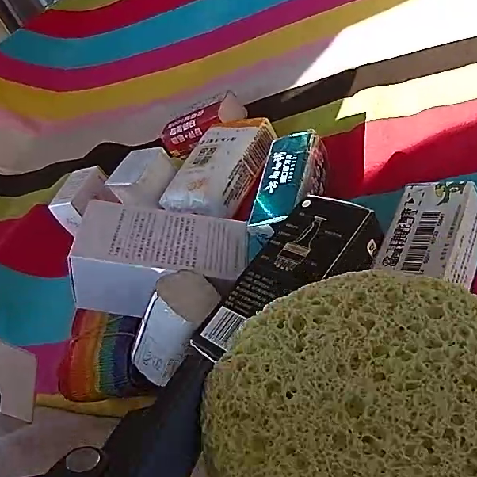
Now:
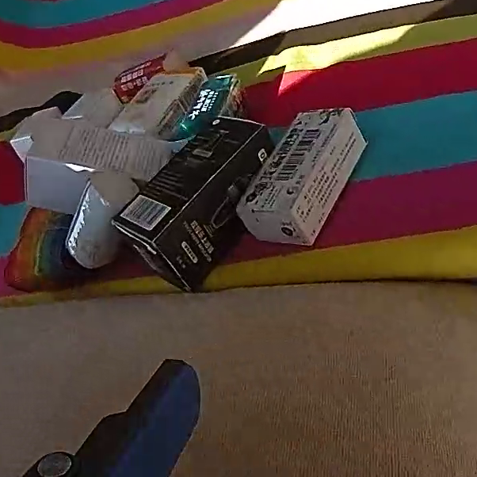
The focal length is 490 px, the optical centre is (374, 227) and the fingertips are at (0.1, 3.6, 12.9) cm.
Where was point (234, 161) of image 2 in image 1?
[340, 261]
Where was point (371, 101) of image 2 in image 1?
out of view
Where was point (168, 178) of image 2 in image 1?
[257, 285]
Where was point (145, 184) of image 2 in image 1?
[226, 289]
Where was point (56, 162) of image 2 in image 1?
[111, 262]
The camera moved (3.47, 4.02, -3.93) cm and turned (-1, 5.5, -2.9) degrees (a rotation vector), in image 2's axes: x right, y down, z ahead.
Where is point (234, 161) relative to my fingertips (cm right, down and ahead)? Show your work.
Match in image 1: (340, 261)
Lens distortion: small
Corrected for the turn = (340, 261) rotated by (1, -5.5, 2.9) degrees = (291, 250)
Disparity in y = 250 - 161 = 89 px
Pixels from centre = 250 - 227 = 23 px
Depth = (focal length * move down - pixels from centre * move ahead) / disparity = (490 * 4.02 - 23 * (-3.93)) / 89 = (1969.8 - (-90.39)) / 89 = 2060.19 / 89 = 23.1 cm
Right of the camera ≈ -6.9 cm
Down from the camera ≈ -3.2 cm
Offset = (right, down, depth) - fingertips = (-6.9, -3.2, 23.1) - (0.1, 3.6, 12.9) = (-7.0, -6.8, 10.2) cm
Between the fingers? no
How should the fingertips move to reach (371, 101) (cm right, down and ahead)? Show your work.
Match in image 1: out of view, so can't triangulate
Estimated depth ≈ 29.4 cm
Right of the camera ≈ -0.2 cm
Down from the camera ≈ -7.8 cm
Offset = (right, down, depth) - fingertips = (-0.2, -7.8, 29.4) - (0.1, 3.6, 12.9) = (-0.3, -11.4, 16.5) cm
Between the fingers? no
